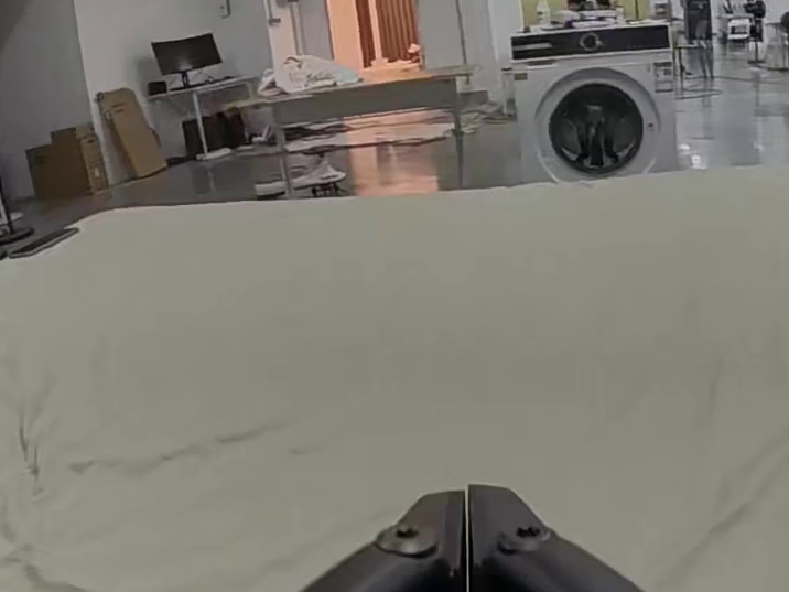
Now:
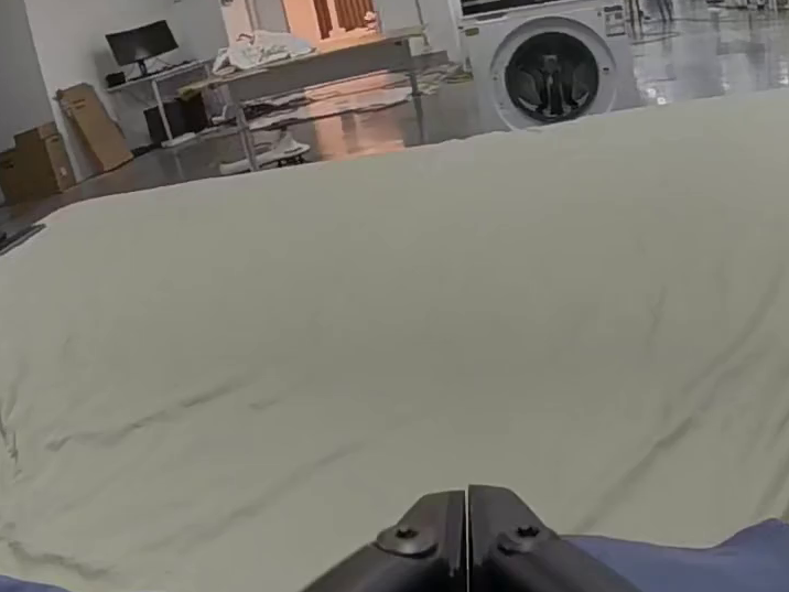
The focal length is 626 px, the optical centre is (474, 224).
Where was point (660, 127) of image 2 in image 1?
[709, 192]
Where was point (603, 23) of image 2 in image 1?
[651, 78]
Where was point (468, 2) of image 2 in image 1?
[519, 47]
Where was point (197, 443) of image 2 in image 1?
[231, 484]
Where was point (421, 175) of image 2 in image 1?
[462, 221]
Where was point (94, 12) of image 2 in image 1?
[142, 19]
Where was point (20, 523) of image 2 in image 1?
[36, 546]
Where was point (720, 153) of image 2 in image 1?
[772, 225]
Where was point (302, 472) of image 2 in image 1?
[342, 527]
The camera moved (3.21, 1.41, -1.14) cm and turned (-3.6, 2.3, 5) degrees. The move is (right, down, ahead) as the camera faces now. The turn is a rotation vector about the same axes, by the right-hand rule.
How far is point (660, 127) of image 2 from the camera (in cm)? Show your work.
Same point in image 1: (709, 192)
Lens distortion: too large to triangulate
Depth ≈ 99.4 cm
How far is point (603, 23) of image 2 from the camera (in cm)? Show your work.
Same point in image 1: (651, 78)
Lens distortion: too large to triangulate
Depth ≈ 215.6 cm
